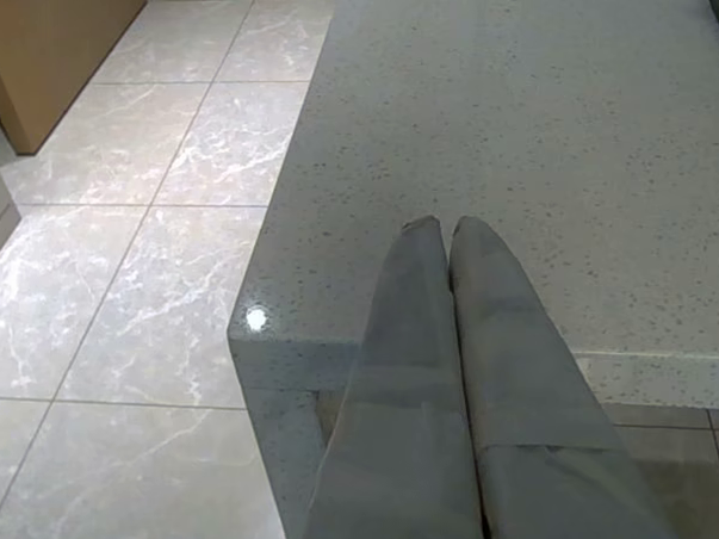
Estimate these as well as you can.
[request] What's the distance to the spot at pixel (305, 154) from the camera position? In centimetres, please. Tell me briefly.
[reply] The depth of the spot at pixel (305, 154) is 50.7 centimetres.
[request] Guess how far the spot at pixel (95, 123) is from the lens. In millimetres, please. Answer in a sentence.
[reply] The distance from the camera to the spot at pixel (95, 123) is 2318 millimetres.
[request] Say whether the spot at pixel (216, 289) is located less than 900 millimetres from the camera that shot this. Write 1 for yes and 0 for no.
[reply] 0
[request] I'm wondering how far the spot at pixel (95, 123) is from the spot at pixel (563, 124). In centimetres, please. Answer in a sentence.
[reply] The real-world distance between the spot at pixel (563, 124) and the spot at pixel (95, 123) is approximately 205.2 centimetres.
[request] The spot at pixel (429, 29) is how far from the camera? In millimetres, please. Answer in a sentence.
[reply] The distance from the camera to the spot at pixel (429, 29) is 631 millimetres.
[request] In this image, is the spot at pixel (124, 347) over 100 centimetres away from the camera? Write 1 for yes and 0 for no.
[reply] 1
